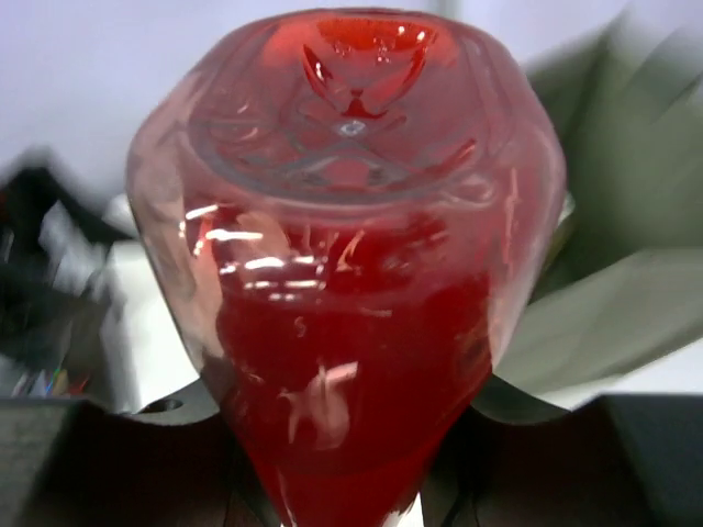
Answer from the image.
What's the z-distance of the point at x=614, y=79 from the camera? 36.0 cm
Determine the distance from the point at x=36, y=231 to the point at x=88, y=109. 33.2 cm
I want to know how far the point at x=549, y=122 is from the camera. 41.8 cm
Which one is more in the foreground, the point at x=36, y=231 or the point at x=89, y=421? The point at x=89, y=421
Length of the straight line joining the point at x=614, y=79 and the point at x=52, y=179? 51.6 cm
